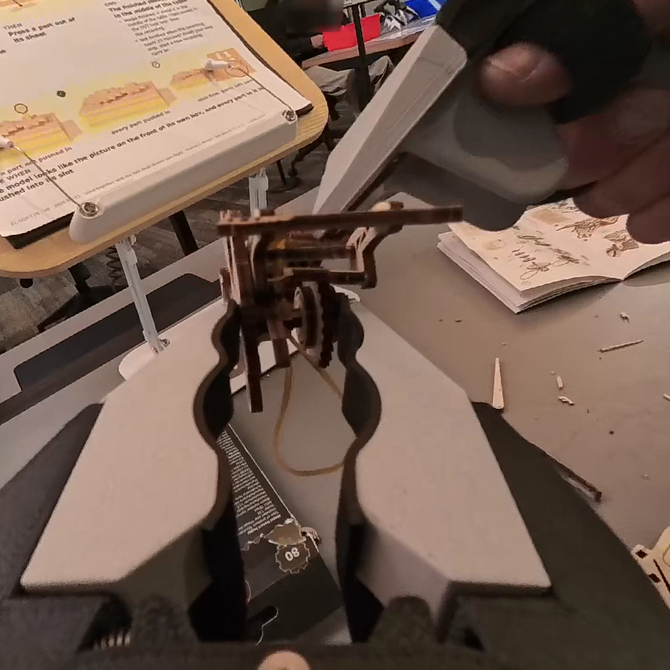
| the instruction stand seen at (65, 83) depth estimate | 35.4cm. |
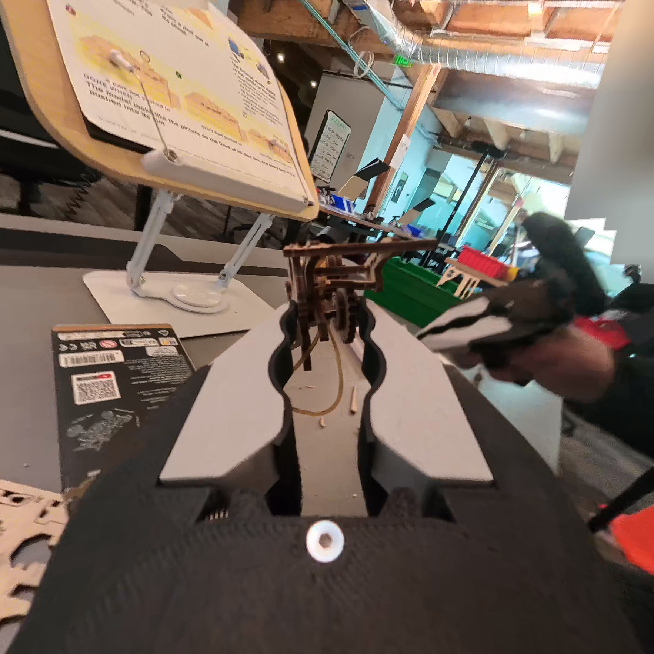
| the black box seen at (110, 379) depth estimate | 22.0cm. |
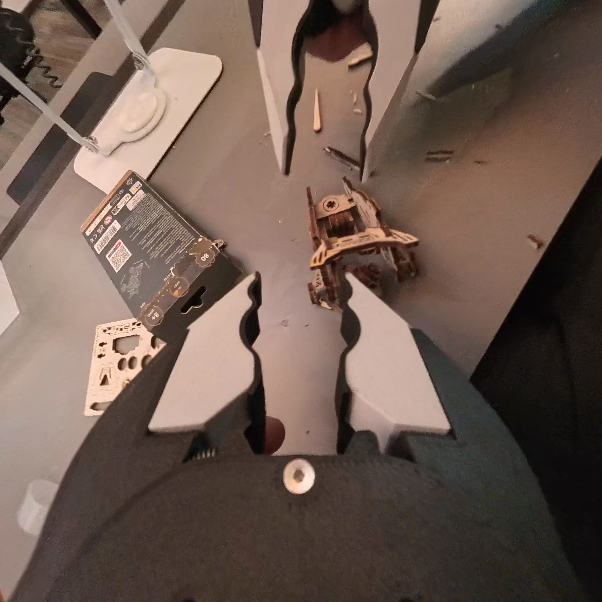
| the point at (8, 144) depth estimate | 207.8cm. |
